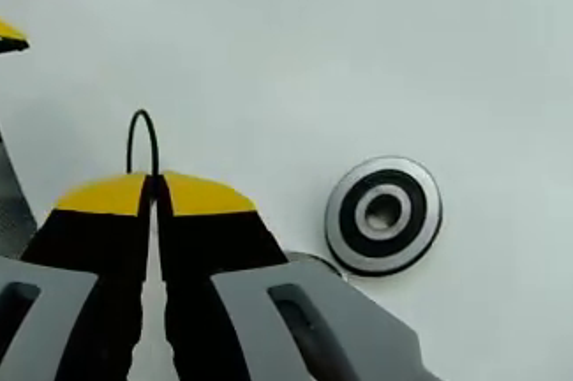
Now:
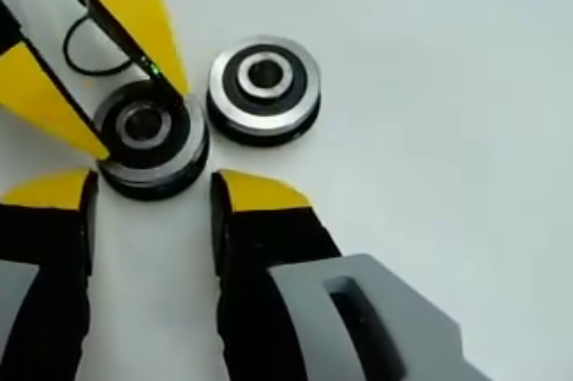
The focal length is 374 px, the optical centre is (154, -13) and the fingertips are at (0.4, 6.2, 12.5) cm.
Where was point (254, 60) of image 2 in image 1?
[369, 200]
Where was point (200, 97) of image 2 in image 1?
[323, 256]
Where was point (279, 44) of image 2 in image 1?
[385, 169]
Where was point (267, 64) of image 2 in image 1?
[382, 199]
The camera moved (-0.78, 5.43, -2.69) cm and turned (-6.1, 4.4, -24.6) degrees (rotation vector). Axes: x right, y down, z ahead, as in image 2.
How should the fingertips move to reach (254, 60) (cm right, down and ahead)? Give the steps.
Match in image 1: (369, 200)
Lens distortion: too large to triangulate
Estimated depth ≈ 13.4 cm
Right of the camera = (x - centre x) * depth / focal length = (254 - 154) * 13.4 / 374 = 3.6 cm
Down from the camera = (y - centre y) * depth / focal length = (60 - (-13)) * 13.4 / 374 = 2.6 cm
From the fingertips = (right, down, depth) - fingertips = (3.6, 2.6, 13.4) - (0.4, 6.2, 12.5) = (3.2, -3.6, 0.9) cm
Between the fingers? no
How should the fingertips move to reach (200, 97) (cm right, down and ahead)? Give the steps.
Match in image 1: (323, 256)
Lens distortion: too large to triangulate
Estimated depth ≈ 15.0 cm
Right of the camera ≈ 1.9 cm
Down from the camera ≈ 4.6 cm
From the fingertips = (right, down, depth) - fingertips = (1.9, 4.6, 15.0) - (0.4, 6.2, 12.5) = (1.5, -1.6, 2.5) cm
Between the fingers? no
